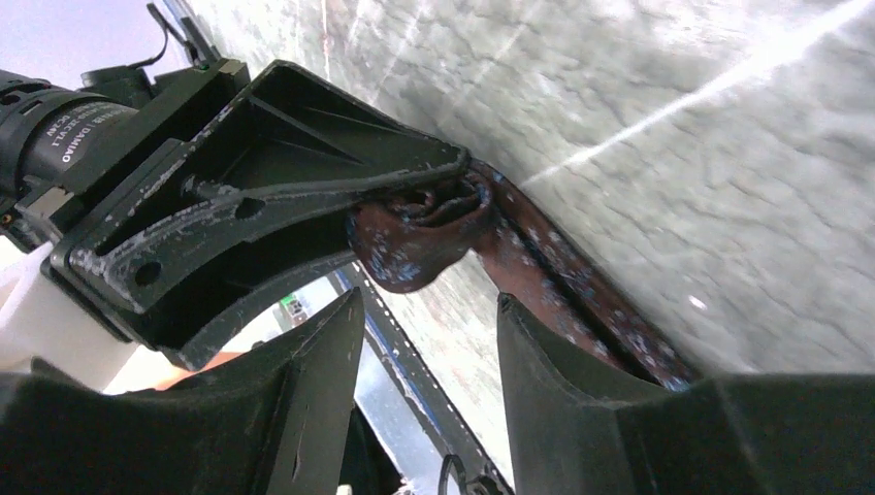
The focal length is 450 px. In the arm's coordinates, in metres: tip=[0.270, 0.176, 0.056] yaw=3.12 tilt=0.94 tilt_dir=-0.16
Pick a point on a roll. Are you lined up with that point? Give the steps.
Roll: at (418, 232)
Spot straight below the gripper: (519, 250)
Offset right in the picture ≈ -0.016 m
Offset up in the picture ≈ 0.015 m
Picture right, in the arm's axes = (cos(yaw), sin(yaw)) = (cos(3.12), sin(3.12)) = (-1.000, 0.022)
Picture up, in the arm's axes = (-sin(yaw), cos(yaw)) = (-0.022, -1.000)
Move = offset right × picture right + offset up × picture up = -0.016 × (-1.000, 0.022) + 0.015 × (-0.022, -1.000) = (0.016, -0.015) m
New position = tip + move = (0.270, 0.176) + (0.016, -0.015) = (0.286, 0.161) m
Length of the move = √(0.016² + (-0.015)²) = 0.022 m
Lined up (within 0.02 m)? 0.022 ≥ 0.02, so no
